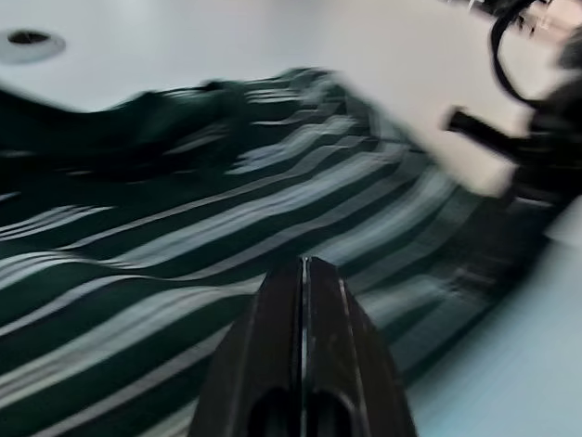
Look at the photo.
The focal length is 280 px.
<question>Range to pixel column 303, row 231?
(1) 10.1 cm
(2) 15.1 cm</question>
<answer>2</answer>
<question>Range to pixel column 97, row 402?
(1) 2.6 cm
(2) 4.7 cm
(3) 8.5 cm</question>
<answer>3</answer>
<question>Range to pixel column 220, row 250?
(1) 28.2 cm
(2) 13.7 cm
(3) 3.2 cm
(4) 6.6 cm</question>
<answer>2</answer>
<question>Range to pixel column 41, row 59?
(1) 21.1 cm
(2) 41.7 cm</question>
<answer>1</answer>
<question>Range to pixel column 263, row 212?
(1) 25.2 cm
(2) 14.9 cm</question>
<answer>2</answer>
<question>Range to pixel column 31, row 341?
(1) 9.1 cm
(2) 18.9 cm
(3) 39.0 cm
(4) 4.4 cm</question>
<answer>1</answer>
